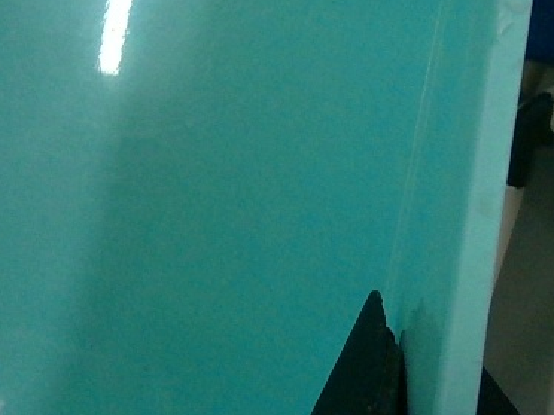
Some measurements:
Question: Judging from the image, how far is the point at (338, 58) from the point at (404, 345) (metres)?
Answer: ~0.106 m.

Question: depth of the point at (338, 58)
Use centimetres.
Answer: ~16.9 cm.

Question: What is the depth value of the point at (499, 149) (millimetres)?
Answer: ~67 mm.

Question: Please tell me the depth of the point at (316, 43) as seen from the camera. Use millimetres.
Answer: ~170 mm.

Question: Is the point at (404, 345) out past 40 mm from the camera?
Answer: Yes.

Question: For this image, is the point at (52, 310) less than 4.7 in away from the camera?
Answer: No.

